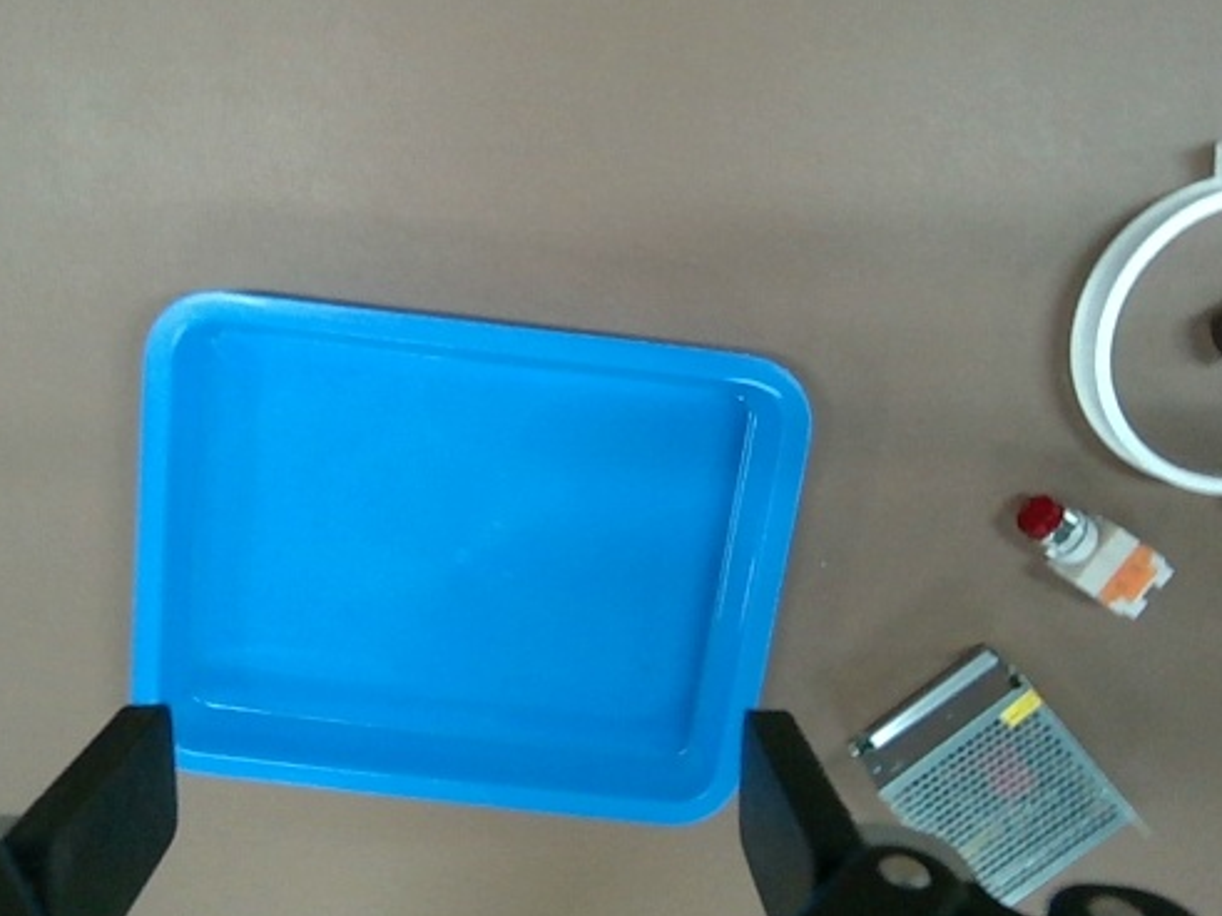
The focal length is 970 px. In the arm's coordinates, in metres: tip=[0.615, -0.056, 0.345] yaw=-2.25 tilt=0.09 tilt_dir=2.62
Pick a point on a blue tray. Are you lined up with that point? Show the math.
Blue tray: pixel (464, 561)
Where the gripper would land: (489, 401)
Error right in the image ≈ -0.017 m
Error up in the image ≈ -0.089 m
Image right, in the arm's axes = (cos(yaw), sin(yaw)) = (cos(-2.25), sin(-2.25)) = (-0.628, -0.778)
Image up, in the arm's axes = (-sin(yaw), cos(yaw)) = (0.778, -0.628)
Move = error right × image right + error up × image up = -0.017 × (-0.628, -0.778) + (-0.089) × (0.778, -0.628) = (-0.059, 0.069) m
Goal = tip + move = (0.615, -0.056) + (-0.059, 0.069) = (0.556, 0.013) m
Distance to move = √((-0.059)² + 0.069²) = 0.091 m
Lined up (within 0.02 m)? 0.091 ≥ 0.02, so no
